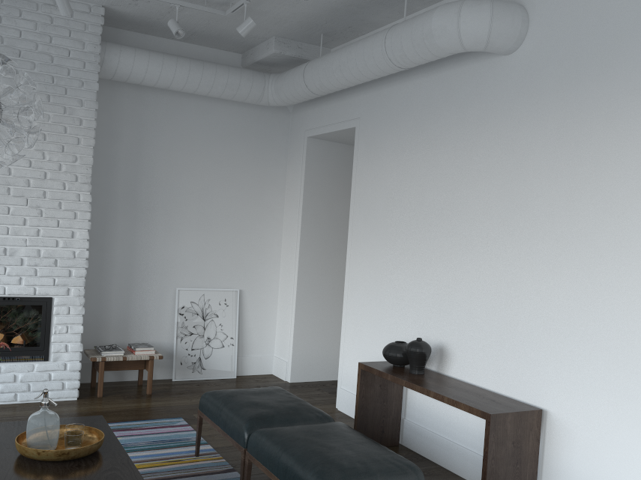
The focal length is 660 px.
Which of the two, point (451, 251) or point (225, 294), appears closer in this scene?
point (451, 251)

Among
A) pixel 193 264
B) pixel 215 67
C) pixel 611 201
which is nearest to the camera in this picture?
pixel 611 201

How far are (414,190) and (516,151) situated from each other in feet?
3.45

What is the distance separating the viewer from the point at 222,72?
607 centimetres

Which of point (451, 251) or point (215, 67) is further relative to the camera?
point (215, 67)

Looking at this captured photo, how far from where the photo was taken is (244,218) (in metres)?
6.73

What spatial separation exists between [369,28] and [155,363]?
3.63 meters

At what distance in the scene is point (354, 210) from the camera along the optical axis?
223 inches

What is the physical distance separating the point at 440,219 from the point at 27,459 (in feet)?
9.53

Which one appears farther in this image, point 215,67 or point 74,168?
point 215,67

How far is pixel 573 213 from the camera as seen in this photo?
11.7 ft

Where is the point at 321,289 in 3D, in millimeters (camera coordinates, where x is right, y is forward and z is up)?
(9, 6719, -500)

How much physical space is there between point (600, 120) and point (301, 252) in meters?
3.63

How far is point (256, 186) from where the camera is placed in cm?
678

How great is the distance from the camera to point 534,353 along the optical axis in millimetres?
3768

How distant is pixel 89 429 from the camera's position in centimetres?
331

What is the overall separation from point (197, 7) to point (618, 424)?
13.3ft

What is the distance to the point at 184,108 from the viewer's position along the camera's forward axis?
21.0 ft

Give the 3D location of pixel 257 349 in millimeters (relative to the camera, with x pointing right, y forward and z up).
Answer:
(-647, 6858, -1127)

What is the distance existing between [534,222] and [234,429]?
82.1 inches

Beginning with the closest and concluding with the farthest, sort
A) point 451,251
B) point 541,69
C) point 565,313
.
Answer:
point 565,313 < point 541,69 < point 451,251

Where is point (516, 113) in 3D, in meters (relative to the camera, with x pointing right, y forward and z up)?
(1.19, 4.01, 0.77)

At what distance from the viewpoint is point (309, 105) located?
6.56m
